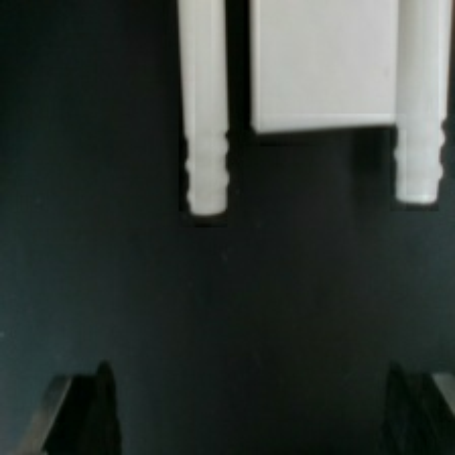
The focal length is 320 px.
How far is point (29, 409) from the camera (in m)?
0.136
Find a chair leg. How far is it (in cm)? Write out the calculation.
Location: (202, 23)
Edge pixels: (182, 108), (225, 106)
Apparent size = sqrt((225 - 182)^2 + (108 - 106)^2) = 43 px
Real size: about 1.4 cm
Depth = focal length * real size / apparent size = 320 * 1.4 / 43 = 10.4 cm
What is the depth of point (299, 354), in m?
0.132
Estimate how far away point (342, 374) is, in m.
0.133
